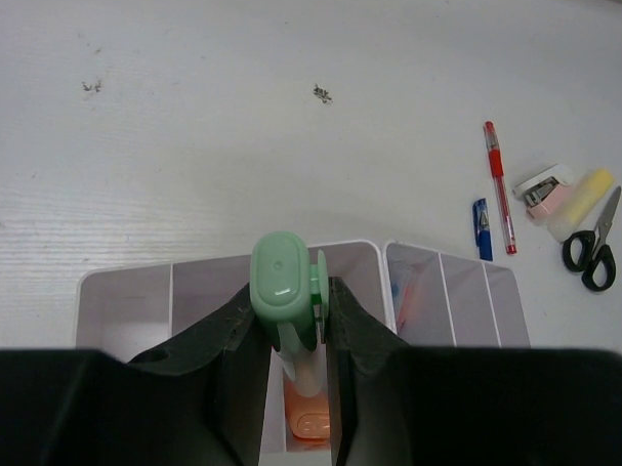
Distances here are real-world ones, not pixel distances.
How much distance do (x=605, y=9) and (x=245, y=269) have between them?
70.4 centimetres

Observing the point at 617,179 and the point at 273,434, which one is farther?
the point at 617,179

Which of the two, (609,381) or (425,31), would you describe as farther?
(425,31)

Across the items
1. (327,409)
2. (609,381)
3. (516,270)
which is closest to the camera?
(609,381)

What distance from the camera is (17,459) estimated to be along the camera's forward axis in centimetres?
2.9

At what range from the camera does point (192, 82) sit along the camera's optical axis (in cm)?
34.9

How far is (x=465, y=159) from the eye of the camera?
1.358 feet

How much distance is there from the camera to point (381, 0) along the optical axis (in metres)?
0.455

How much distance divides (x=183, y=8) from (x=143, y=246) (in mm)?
232

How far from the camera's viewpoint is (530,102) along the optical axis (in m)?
0.475

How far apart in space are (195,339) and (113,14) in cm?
36.8

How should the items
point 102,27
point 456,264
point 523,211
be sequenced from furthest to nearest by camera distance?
point 523,211 > point 102,27 > point 456,264

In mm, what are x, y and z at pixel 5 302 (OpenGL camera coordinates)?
(-197, -45, -256)

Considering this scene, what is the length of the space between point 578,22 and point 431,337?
0.579 meters

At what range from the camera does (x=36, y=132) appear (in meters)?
0.296

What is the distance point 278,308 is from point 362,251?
10.4 cm

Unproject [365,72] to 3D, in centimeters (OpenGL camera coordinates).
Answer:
(5.6, 16.5, -41.2)

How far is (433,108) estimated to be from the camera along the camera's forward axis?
0.424 m

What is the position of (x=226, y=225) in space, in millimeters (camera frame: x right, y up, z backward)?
(-66, 6, -316)

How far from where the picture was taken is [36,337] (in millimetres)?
254

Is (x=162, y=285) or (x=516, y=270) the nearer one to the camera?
(x=162, y=285)

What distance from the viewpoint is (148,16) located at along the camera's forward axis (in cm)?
35.7
